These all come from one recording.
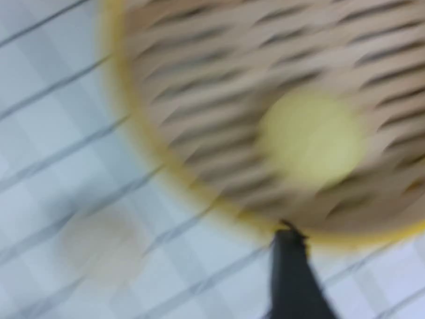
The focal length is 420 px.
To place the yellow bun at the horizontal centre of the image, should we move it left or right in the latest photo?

Left.

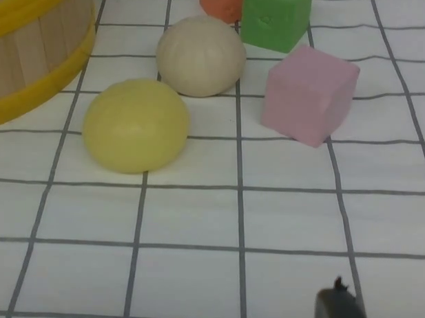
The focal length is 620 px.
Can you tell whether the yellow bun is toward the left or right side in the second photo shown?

Left.

